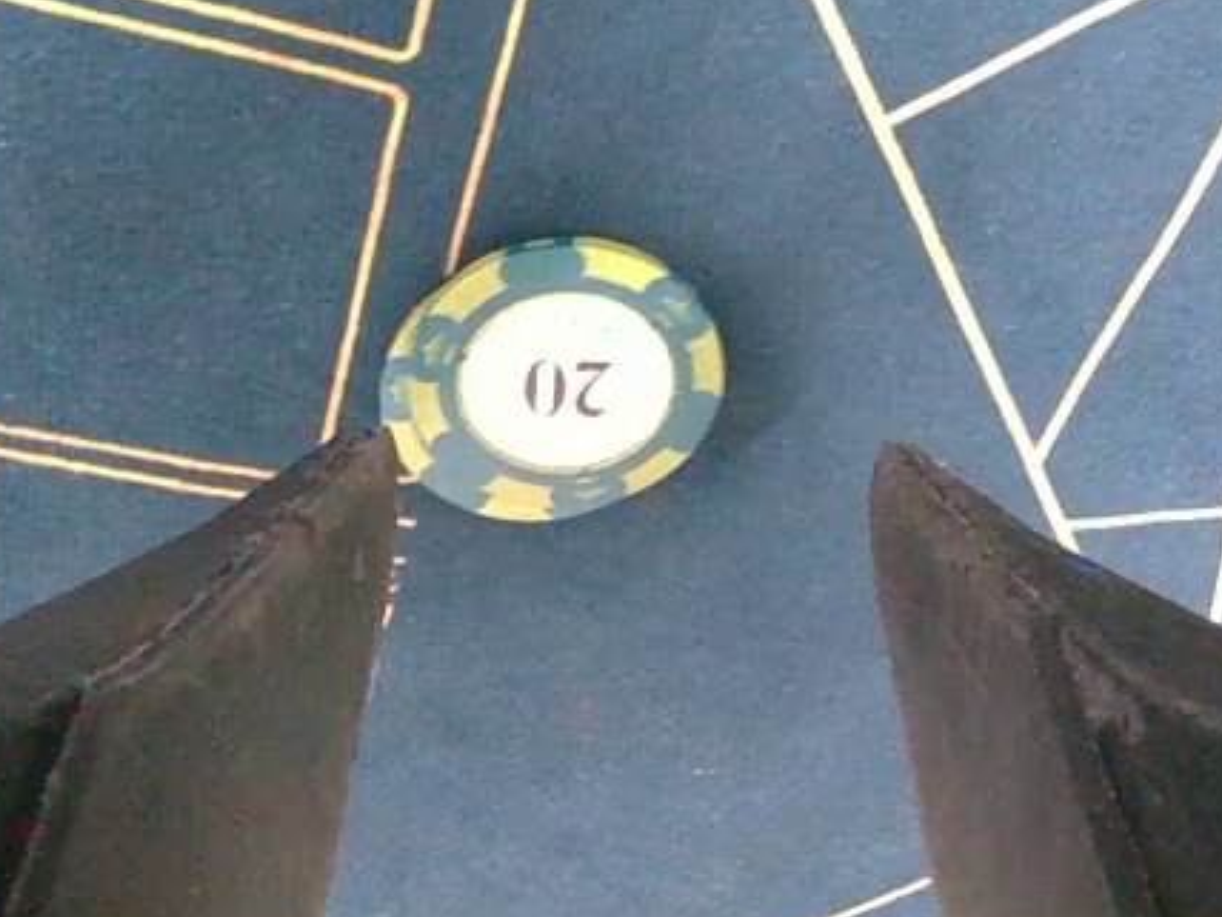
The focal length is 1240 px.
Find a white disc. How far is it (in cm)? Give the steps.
Pixel: (572, 367)
Edges: (458, 382), (672, 382)
Size in pixels = 672 - 458 = 214 px
Real size: about 2.8 cm
Distance from the camera = focal length * real size / size in pixels = 1240 * 2.8 / 214 = 16.2 cm
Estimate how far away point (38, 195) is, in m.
0.146
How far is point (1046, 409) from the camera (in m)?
0.175
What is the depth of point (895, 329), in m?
0.166
